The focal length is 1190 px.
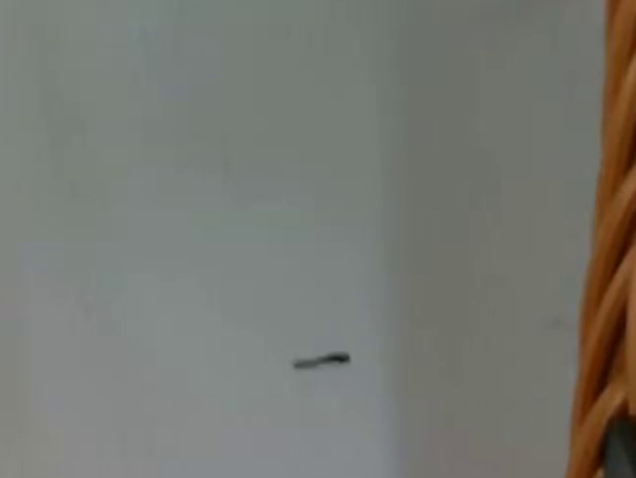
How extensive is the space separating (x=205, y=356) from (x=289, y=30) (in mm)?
71

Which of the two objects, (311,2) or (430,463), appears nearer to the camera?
(311,2)

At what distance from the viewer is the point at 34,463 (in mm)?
237

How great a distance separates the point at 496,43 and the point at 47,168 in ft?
0.355

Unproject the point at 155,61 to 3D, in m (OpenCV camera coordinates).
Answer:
(-0.033, -0.036, 0.241)

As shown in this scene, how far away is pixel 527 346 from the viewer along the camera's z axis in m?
0.294

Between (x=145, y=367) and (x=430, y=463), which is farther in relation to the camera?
(x=430, y=463)

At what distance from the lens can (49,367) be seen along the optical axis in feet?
0.779

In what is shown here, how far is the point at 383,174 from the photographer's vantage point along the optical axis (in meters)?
0.271

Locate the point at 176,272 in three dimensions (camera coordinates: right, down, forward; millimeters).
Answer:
(-30, 7, 249)

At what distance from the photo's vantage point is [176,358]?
0.822 ft

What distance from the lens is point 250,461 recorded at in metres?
0.260

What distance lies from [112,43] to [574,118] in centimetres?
11.7

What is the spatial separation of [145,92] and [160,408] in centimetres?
6.6

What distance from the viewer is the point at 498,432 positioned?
11.48 inches

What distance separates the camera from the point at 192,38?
244 millimetres

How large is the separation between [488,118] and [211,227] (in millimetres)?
73

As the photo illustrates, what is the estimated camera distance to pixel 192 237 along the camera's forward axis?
0.250 m

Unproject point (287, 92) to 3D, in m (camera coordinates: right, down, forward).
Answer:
(-0.006, -0.031, 0.255)

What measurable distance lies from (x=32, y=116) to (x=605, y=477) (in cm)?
15.3

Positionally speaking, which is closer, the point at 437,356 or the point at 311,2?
the point at 311,2
